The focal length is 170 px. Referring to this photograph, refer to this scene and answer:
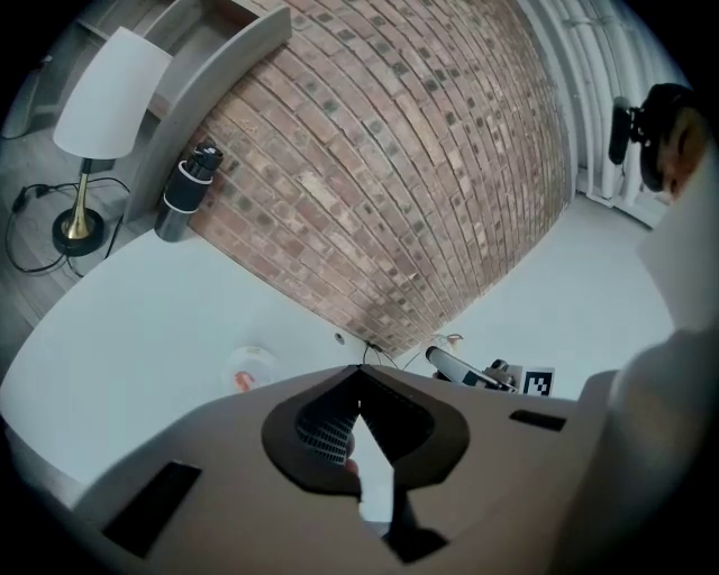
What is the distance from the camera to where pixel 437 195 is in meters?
0.504

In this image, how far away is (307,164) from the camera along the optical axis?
14.94 inches

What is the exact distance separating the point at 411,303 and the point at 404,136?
0.662 meters

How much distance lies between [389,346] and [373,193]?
0.822 meters

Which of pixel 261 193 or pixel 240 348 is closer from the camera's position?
pixel 240 348

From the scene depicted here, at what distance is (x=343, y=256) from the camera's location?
56.1 cm

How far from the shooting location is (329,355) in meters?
0.576

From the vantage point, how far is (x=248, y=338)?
0.365 metres

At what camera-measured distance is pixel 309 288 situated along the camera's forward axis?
1.972 feet

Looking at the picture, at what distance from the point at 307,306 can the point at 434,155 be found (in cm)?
68.6

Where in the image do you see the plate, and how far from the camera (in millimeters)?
(251, 366), 316 millimeters

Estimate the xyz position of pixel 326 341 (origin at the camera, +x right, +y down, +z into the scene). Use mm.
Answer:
(-115, 219, 616)

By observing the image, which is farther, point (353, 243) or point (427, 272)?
point (427, 272)

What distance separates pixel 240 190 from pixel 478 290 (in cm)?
116.5

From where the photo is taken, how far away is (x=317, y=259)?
545 mm

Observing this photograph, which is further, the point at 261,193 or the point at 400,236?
the point at 400,236

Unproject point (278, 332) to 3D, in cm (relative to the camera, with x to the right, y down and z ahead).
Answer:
(-22.7, 14.2, 45.5)

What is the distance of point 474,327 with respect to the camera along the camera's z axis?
2.851ft
